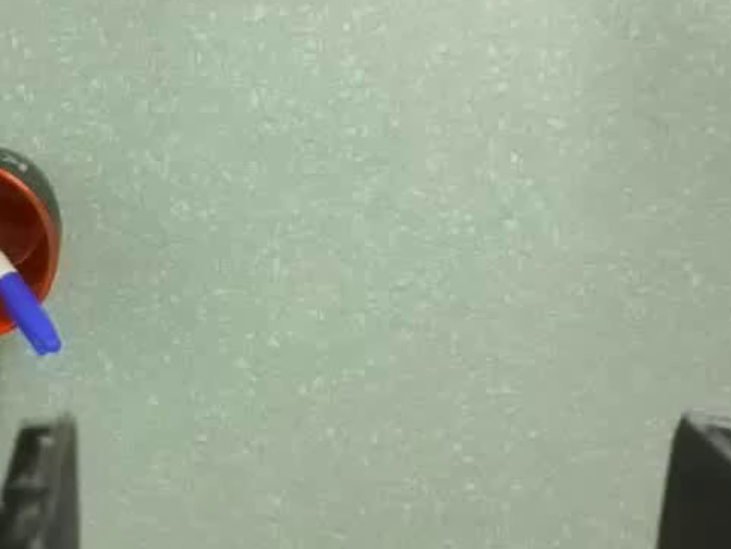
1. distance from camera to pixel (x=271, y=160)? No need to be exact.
0.60 m
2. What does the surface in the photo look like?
It is a pale green, flat surface with small light speckles.
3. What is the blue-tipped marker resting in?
A round container with an orange inside
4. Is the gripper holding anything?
No, nothing is between its two dark fingers.
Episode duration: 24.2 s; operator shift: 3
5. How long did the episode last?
24.2 s
